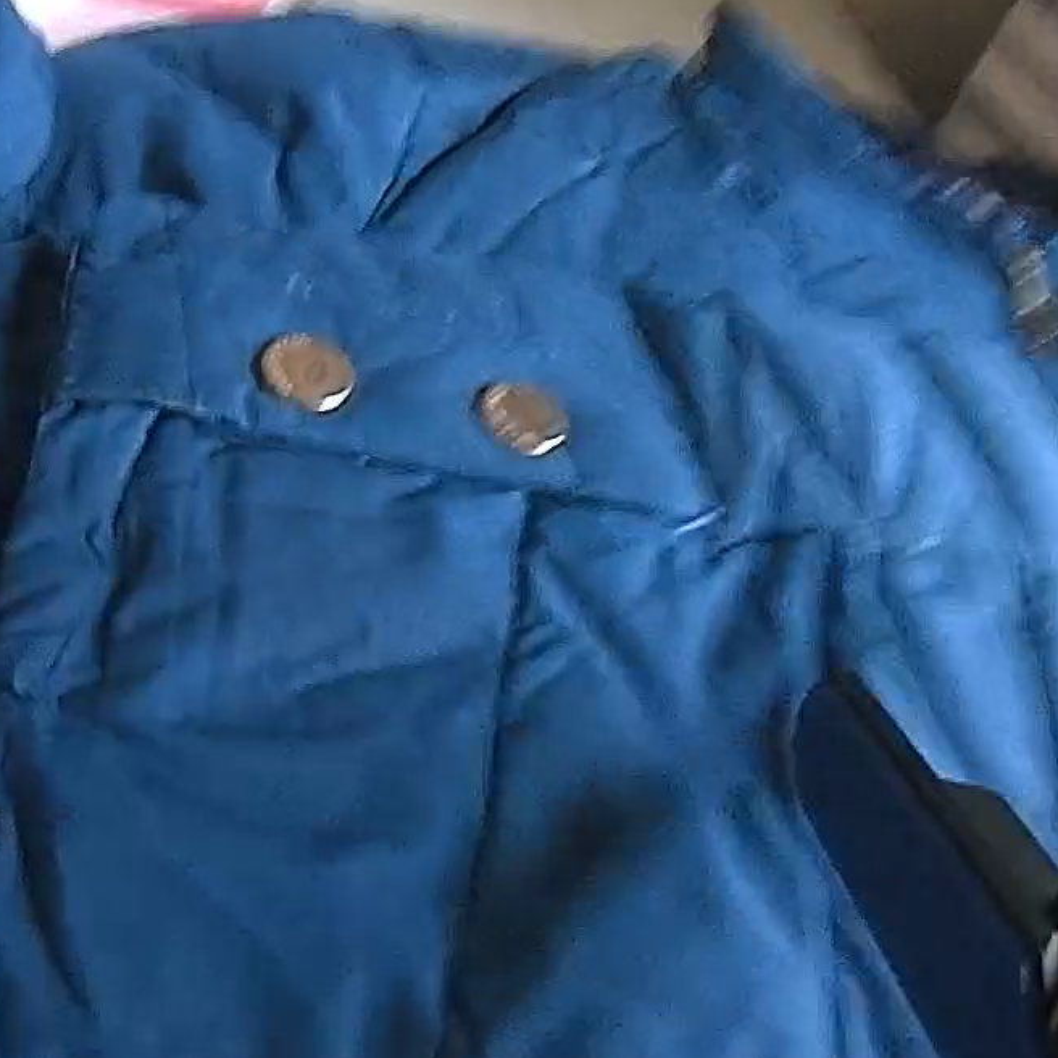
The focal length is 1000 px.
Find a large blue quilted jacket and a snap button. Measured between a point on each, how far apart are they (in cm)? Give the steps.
Large blue quilted jacket: pixel (350, 1000), depth ≈ 8.8 cm
Snap button: pixel (295, 366), depth ≈ 13.1 cm
Offset in the image plane ≈ 6.6 cm
Depth offset = 13.1 − 8.8 = 4.3 cm
Distance = √(offset in the image plane² + depth offset²) = √(6.6² + 4.3²) = 7.9 cm
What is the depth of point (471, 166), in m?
0.196
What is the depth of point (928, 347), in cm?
18.4
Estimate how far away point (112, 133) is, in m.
0.174
